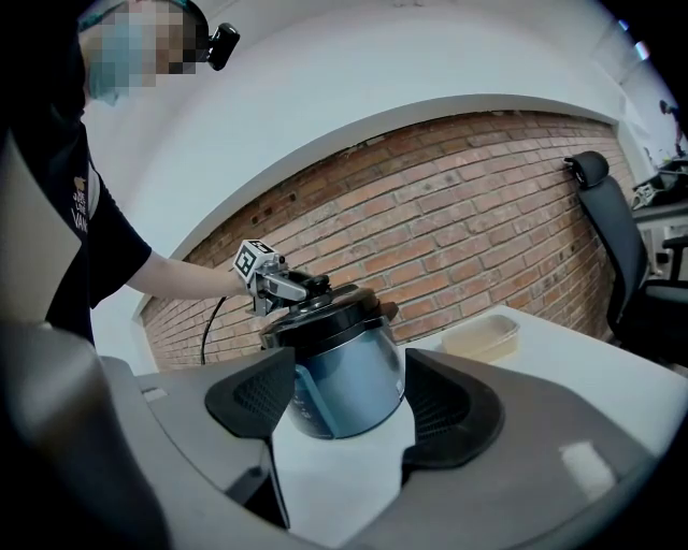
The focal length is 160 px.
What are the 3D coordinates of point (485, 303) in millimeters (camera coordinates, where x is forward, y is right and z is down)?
(429, 455, 104)

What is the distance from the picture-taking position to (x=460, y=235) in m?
0.446

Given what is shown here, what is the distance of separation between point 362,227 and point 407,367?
18.59 inches

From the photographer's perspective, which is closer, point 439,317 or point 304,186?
point 439,317

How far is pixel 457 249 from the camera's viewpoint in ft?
1.473

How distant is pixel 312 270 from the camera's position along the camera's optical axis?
1.823 ft

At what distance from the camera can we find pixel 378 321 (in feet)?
0.757

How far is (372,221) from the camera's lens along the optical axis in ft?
1.665

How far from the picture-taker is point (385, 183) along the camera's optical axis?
49.5 centimetres

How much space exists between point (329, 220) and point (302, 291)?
33.5 centimetres

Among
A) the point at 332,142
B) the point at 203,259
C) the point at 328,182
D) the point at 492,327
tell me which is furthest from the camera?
the point at 203,259

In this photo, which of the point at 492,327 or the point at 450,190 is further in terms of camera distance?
the point at 450,190

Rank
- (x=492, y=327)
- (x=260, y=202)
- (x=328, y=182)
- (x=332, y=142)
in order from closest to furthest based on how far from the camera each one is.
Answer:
(x=492, y=327) < (x=332, y=142) < (x=328, y=182) < (x=260, y=202)

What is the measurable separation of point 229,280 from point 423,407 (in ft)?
1.258

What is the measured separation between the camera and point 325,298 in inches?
11.11

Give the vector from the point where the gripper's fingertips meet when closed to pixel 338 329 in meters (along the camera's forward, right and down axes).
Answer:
(0.113, -0.004, 0.028)

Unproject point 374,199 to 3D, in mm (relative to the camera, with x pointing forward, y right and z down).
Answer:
(505, 95, -239)

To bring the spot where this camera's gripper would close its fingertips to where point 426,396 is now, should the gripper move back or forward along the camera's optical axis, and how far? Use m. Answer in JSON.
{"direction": "back", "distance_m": 0.037}

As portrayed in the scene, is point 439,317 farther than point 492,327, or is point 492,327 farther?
point 439,317

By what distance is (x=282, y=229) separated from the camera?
0.581 metres

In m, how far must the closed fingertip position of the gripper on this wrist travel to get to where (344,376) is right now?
0.143

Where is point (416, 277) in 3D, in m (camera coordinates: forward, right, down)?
(0.481, 0.220, 0.019)

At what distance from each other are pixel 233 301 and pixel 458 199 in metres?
0.974

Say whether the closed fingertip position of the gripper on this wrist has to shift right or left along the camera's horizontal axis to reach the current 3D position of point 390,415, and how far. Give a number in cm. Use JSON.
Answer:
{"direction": "right", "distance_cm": 8.5}

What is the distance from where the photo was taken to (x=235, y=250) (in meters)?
0.639

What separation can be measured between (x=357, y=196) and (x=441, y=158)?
1.082 ft

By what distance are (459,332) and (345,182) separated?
57.5cm
